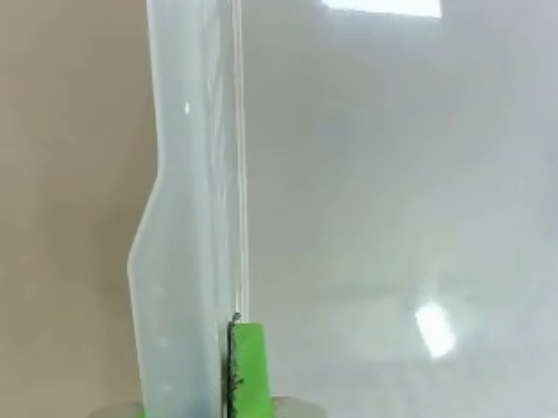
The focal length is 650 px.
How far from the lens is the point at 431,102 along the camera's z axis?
0.635ft

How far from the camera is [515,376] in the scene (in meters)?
0.226

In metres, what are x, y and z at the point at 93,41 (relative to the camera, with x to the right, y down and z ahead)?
(-0.053, -0.049, 0.179)

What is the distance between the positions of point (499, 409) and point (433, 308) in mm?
55

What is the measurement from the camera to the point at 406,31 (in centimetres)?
18.4

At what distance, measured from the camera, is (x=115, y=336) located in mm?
221

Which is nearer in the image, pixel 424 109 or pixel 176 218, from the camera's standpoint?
pixel 176 218

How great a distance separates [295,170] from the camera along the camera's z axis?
199mm

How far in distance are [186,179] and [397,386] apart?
5.97 inches

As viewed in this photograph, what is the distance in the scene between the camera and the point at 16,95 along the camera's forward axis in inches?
7.26

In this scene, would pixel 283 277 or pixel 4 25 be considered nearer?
pixel 4 25

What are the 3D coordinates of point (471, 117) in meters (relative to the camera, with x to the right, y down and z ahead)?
(0.061, -0.028, 0.196)

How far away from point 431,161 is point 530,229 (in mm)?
45

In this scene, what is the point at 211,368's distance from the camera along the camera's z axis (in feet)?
0.373

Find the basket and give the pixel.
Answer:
[163,95]

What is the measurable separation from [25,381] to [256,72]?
5.75 inches

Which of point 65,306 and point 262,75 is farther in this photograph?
point 65,306

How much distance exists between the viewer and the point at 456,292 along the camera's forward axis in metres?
0.216
